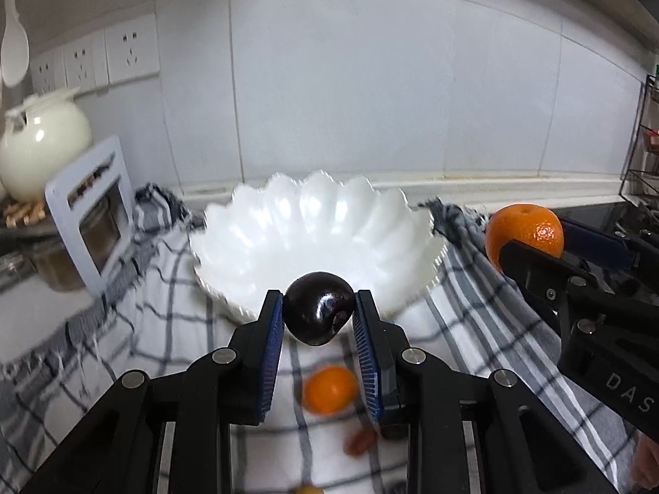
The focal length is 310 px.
**If you crop this photo a little at a time from the bottom edge, which of the dark plum or the reddish fruit at <359, 443> gets cut off first?**
The reddish fruit

**To make 'the dark plum is ___ the camera than the reddish fruit at <359, 443>' true, which would you put in the blank, farther from or closer to?**
Closer to

**If you slide a card upward over the picture from the bottom, which of the reddish fruit at <359, 443> or the dark plum disappears later?**
The dark plum

**Does `assert z(the reddish fruit at <359, 443>) >= z(the dark plum)` pass, with z the distance along the camera's optical axis?**
Yes

